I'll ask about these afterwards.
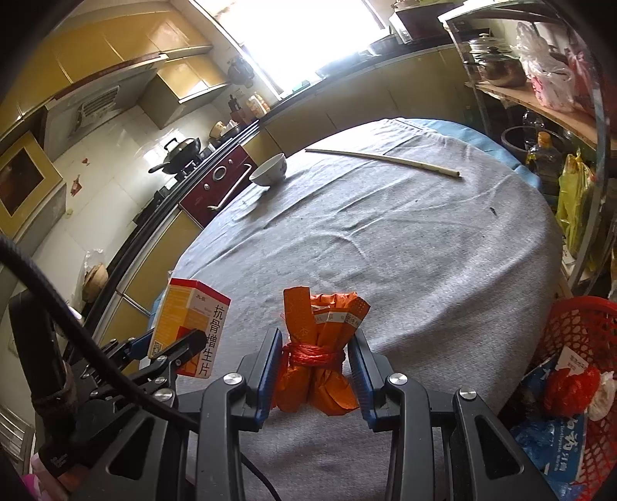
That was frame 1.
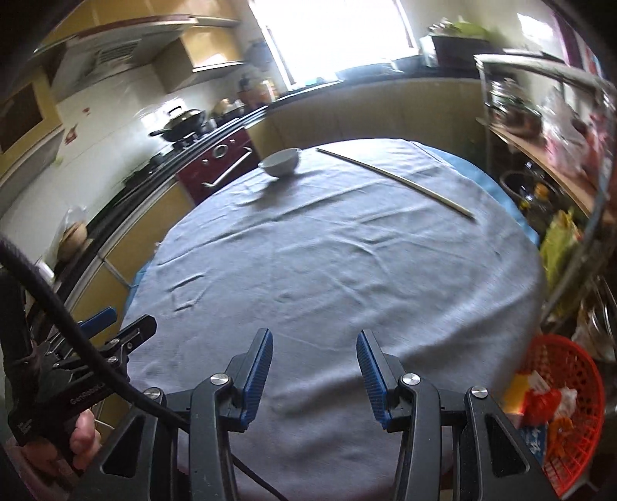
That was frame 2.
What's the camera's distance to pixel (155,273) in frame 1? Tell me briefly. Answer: It's about 27.4 inches away.
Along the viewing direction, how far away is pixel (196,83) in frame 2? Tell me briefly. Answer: The camera is 49.8 inches from pixel (196,83) in frame 2.
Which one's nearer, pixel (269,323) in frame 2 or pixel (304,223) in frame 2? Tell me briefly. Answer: Looks like pixel (269,323) in frame 2.
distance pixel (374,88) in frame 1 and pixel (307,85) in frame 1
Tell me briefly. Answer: Roughly 29.7 inches in a straight line.
